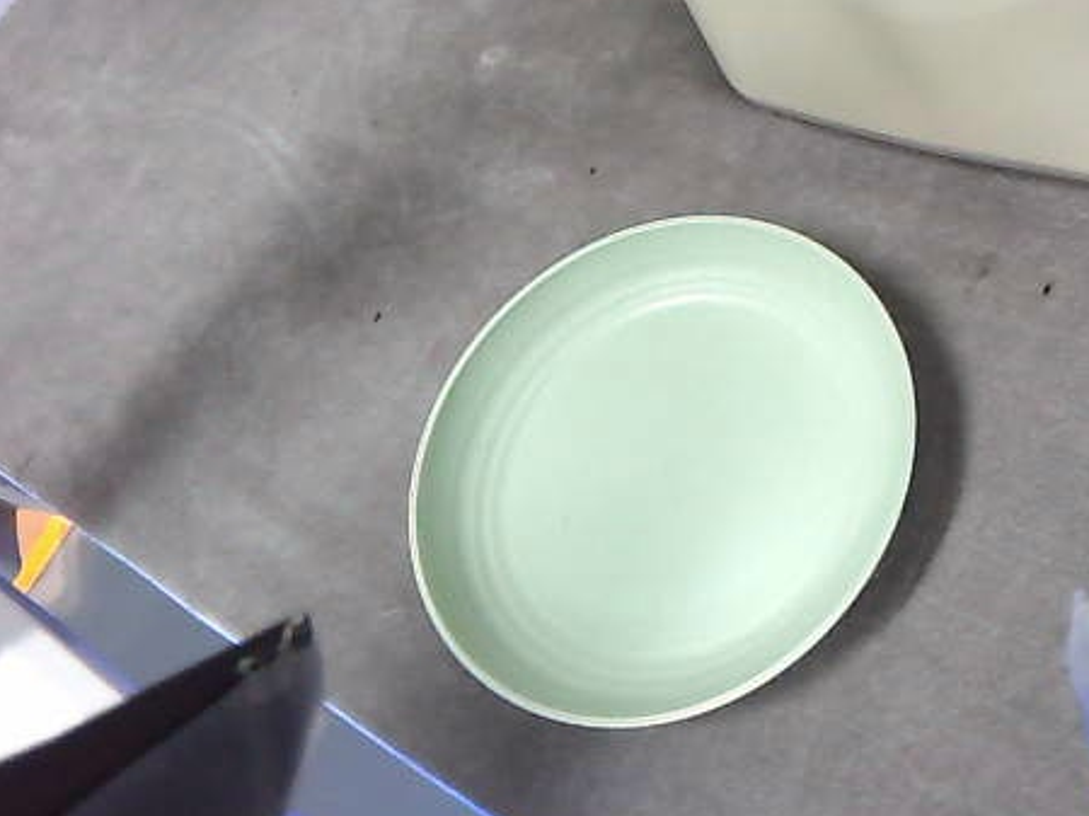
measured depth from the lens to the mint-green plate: 41 cm.
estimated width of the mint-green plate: 20 cm.
